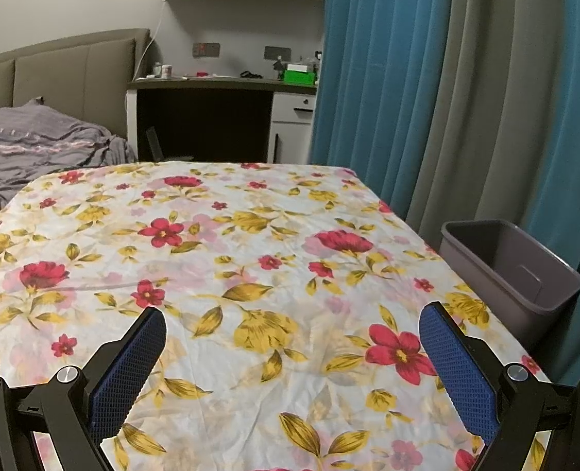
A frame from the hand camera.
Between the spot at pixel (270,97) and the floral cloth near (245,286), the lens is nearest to the floral cloth near (245,286).
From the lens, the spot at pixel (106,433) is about 5.7cm away.
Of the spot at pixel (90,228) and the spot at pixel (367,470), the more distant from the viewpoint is the spot at pixel (90,228).
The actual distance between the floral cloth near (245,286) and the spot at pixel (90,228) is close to 27.4cm.
